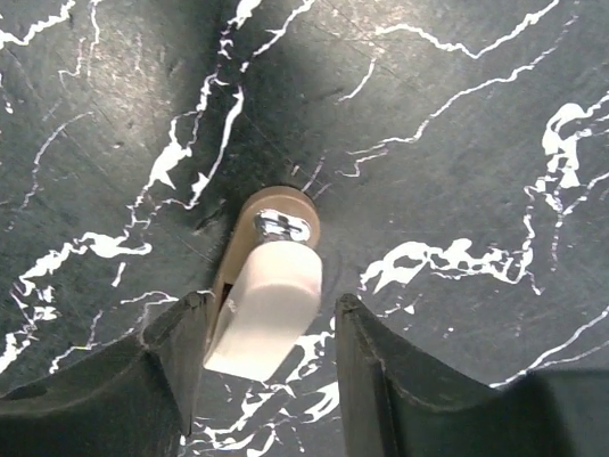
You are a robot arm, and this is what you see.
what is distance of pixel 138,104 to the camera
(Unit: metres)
Maybe 0.149 metres.
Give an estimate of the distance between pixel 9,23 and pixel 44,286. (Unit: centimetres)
That's roughly 8.9 centimetres.
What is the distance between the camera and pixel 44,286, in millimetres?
The depth is 177 millimetres.
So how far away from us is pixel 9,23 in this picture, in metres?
It's about 0.135 metres away.
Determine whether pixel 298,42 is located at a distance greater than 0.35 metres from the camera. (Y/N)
N
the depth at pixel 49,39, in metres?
I'd estimate 0.138 metres.
